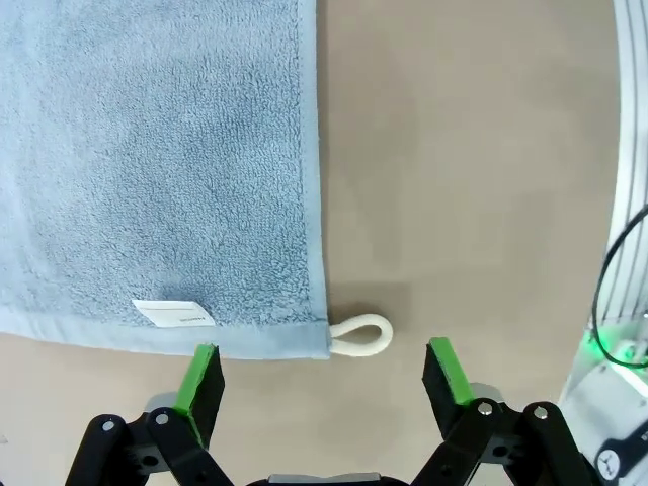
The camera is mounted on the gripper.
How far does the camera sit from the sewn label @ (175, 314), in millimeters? 174 millimeters
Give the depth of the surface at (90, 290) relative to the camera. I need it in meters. 0.170 meters
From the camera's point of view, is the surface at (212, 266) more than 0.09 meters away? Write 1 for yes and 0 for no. 1
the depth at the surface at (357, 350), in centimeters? 17.6 centimeters
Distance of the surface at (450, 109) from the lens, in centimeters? 14.2 centimeters
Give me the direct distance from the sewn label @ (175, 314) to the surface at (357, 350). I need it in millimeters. 93 millimeters
